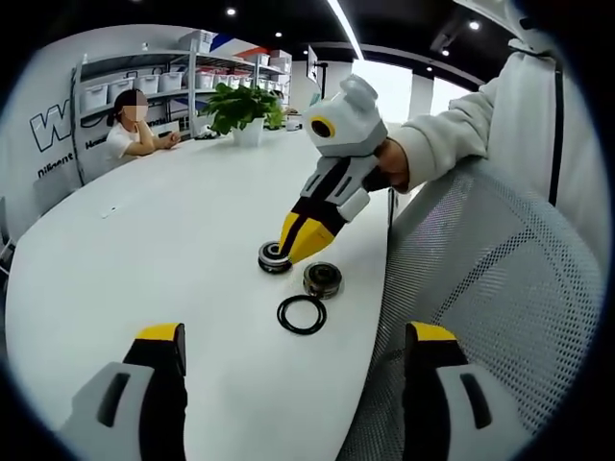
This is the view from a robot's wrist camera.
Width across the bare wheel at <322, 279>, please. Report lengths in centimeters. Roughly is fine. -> 4
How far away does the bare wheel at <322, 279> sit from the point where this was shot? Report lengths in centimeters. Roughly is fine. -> 21
